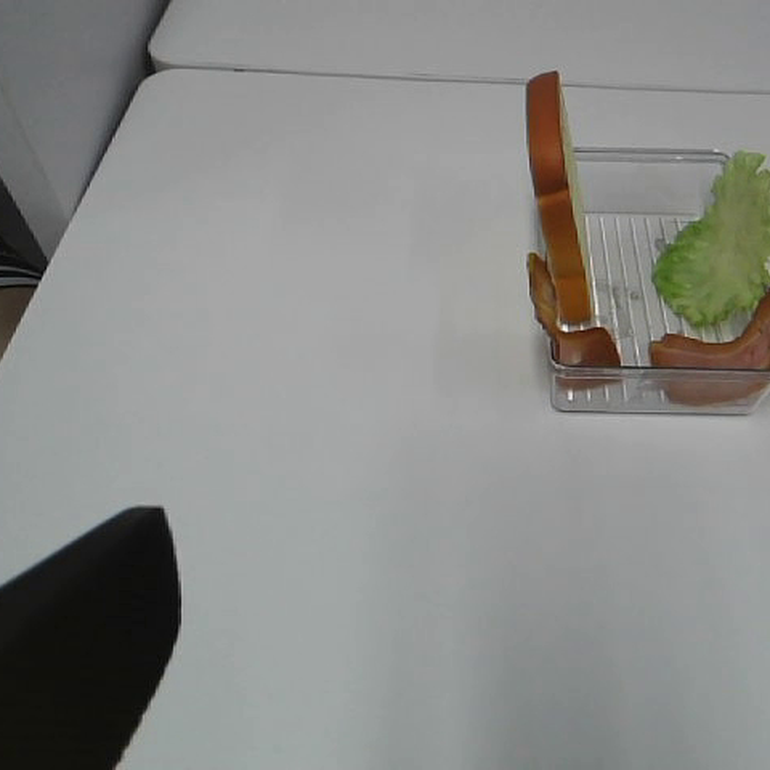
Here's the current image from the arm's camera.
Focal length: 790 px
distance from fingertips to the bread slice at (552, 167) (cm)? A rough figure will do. 33 cm.
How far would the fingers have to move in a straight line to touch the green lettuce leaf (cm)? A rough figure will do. 42 cm.
